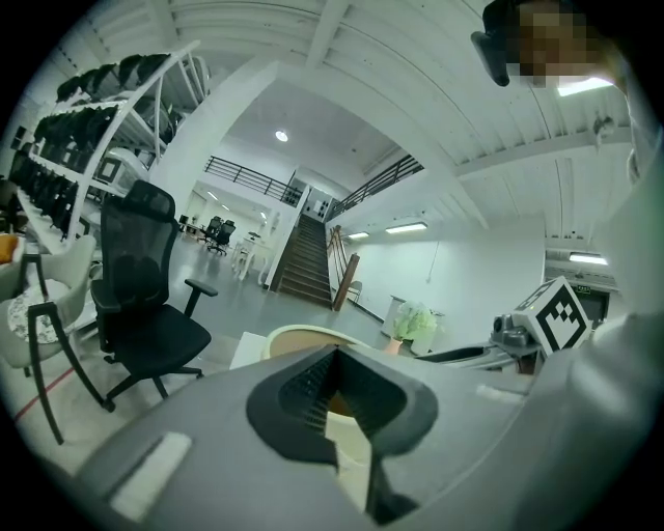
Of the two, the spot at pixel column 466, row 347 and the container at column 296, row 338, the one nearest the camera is the spot at pixel column 466, row 347.
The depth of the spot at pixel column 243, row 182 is 4.80 m.
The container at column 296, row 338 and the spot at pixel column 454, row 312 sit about 2.79 m from each other.
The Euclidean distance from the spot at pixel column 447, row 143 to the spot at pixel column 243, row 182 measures 6.03 m.
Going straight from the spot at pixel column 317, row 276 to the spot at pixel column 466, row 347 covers 3.44 m.
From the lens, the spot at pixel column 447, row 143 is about 1.27 m away.
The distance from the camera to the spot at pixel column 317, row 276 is 3.55 m.
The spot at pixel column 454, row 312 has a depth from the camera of 2.08 m.
